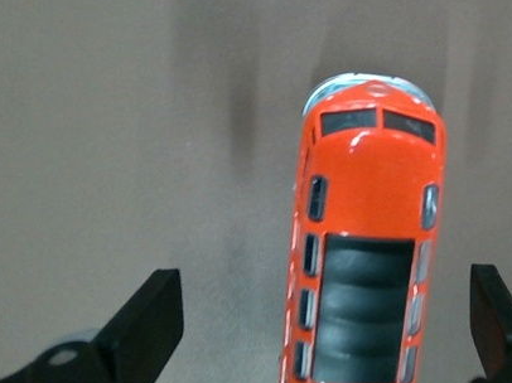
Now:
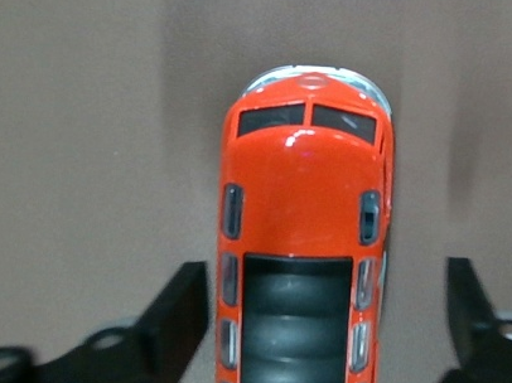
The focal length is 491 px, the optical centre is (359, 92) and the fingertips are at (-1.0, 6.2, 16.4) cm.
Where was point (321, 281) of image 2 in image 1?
[387, 257]
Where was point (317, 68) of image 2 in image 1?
[375, 76]
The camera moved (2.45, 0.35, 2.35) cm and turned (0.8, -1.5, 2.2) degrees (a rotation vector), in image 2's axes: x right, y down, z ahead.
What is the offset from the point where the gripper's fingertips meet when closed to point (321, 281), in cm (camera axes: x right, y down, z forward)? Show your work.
In image 1: (387, 257)
Lens distortion: small
Without the rotation = (387, 257) rotated by (-0.8, 1.5, -2.2) degrees = (407, 264)
Parallax in x = 407 - 321 = 86 px
Pixels from centre = 407 - 359 = 48 px
Depth = (focal length * move right - pixels from centre * move ahead) / parallax = (491 * 2.45 - 48 * 2.35) / 86 = (1202.95 - 112.8) / 86 = 1090.15 / 86 = 12.7 cm
Right of the camera = (x - centre x) * depth / focal length = (321 - 359) * 12.7 / 491 = -1.0 cm
Down from the camera = (y - centre y) * depth / focal length = (281 - 92) * 12.7 / 491 = 4.9 cm
Offset = (right, down, depth) - fingertips = (-1.0, 4.9, 12.7) - (-1.0, 6.2, 16.4) = (0.0, -1.3, -3.7) cm
Would the fingertips close on that exact spot? maybe
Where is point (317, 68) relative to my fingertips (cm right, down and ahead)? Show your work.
In image 1: (375, 76)
Lens distortion: small
Without the rotation = (375, 76) rotated by (-0.8, 1.5, -2.2) degrees = (387, 82)
Parallax in x = 387 - 317 = 70 px
Pixels from centre = 387 - 359 = 28 px
Depth = (focal length * move right - pixels from centre * move ahead) / parallax = (491 * 2.45 - 28 * 2.35) / 70 = (1202.95 - 65.8) / 70 = 1137.15 / 70 = 16.2 cm
Right of the camera = (x - centre x) * depth / focal length = (317 - 359) * 16.2 / 491 = -1.4 cm
Down from the camera = (y - centre y) * depth / focal length = (68 - 92) * 16.2 / 491 = -0.8 cm
Offset = (right, down, depth) - fingertips = (-1.4, -0.8, 16.2) - (-1.0, 6.2, 16.4) = (-0.4, -7.0, -0.2) cm
Would the fingertips close on that exact spot? no
